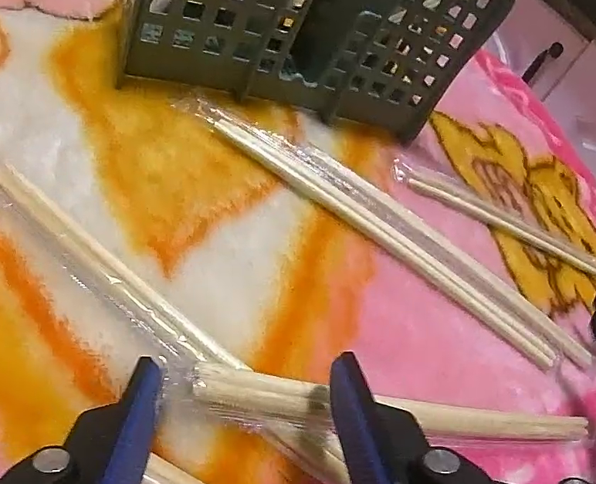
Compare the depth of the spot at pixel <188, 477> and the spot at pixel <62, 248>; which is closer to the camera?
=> From the camera's viewpoint, the closer of the spot at pixel <188, 477> and the spot at pixel <62, 248> is the spot at pixel <188, 477>.
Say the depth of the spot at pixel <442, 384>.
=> From the lens, the spot at pixel <442, 384> is about 169 mm away.
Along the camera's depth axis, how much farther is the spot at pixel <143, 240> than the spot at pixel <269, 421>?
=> Seen from the camera, the spot at pixel <143, 240> lies further off than the spot at pixel <269, 421> by about 20 mm.
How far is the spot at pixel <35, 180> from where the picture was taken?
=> The photo places the spot at pixel <35, 180> at a depth of 141 mm.
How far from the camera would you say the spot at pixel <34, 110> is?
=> Looking through the camera, the spot at pixel <34, 110> is about 159 mm away.
